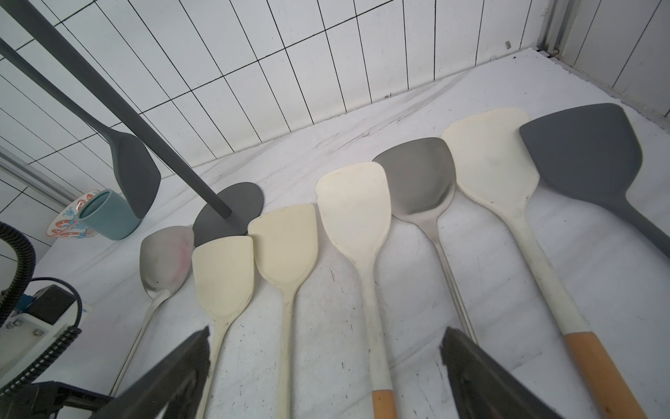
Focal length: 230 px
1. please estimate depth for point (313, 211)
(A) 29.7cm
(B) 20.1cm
A
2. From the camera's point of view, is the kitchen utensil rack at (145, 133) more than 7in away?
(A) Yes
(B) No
A
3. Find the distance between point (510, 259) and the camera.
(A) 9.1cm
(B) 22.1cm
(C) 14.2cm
B
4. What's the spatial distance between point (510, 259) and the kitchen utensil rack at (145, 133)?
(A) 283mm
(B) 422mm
B
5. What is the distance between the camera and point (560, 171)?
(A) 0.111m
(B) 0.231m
B
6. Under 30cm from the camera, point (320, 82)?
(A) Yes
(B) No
B
